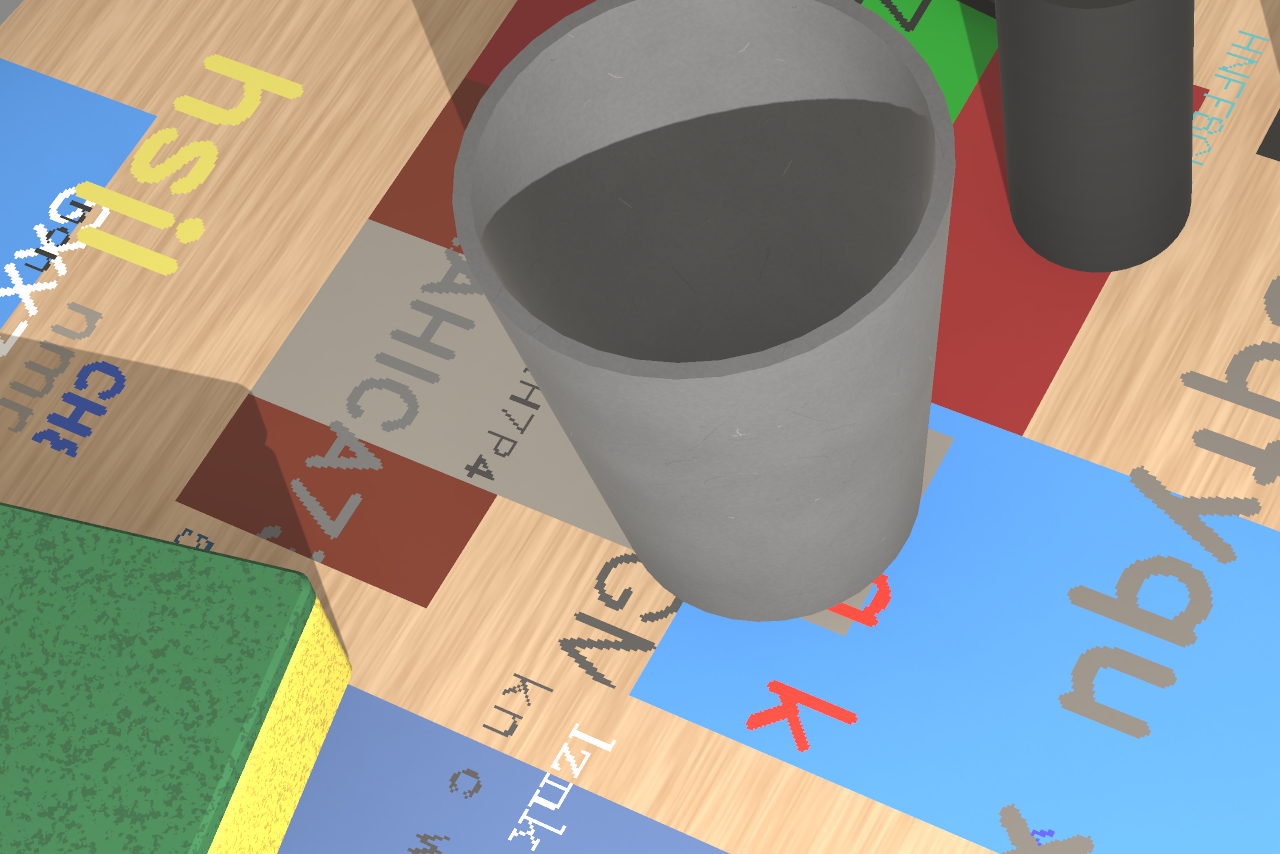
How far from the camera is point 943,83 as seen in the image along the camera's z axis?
59.6 centimetres

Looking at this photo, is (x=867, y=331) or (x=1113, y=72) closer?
(x=867, y=331)

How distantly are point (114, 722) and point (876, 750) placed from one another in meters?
0.13

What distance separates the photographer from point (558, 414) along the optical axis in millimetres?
491

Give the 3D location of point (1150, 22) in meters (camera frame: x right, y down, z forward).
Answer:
(0.087, -0.069, 0.507)

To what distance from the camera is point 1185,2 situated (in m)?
0.51

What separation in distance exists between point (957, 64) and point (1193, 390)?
0.298 ft

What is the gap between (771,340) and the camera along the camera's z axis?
55.6cm

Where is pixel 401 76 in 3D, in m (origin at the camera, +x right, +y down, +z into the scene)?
(-0.050, -0.073, 0.618)

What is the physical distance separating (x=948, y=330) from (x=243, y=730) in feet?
0.52

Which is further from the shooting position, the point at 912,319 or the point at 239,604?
the point at 239,604

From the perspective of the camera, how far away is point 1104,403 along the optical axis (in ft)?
1.81

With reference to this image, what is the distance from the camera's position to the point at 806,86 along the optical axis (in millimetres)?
500

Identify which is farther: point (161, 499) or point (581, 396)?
point (161, 499)

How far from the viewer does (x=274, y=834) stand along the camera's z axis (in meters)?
0.52

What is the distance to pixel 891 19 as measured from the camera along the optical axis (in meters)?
0.61

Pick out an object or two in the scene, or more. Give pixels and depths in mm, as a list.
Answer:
- cup [720, 250]: 537 mm

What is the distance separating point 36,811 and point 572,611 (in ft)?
0.34
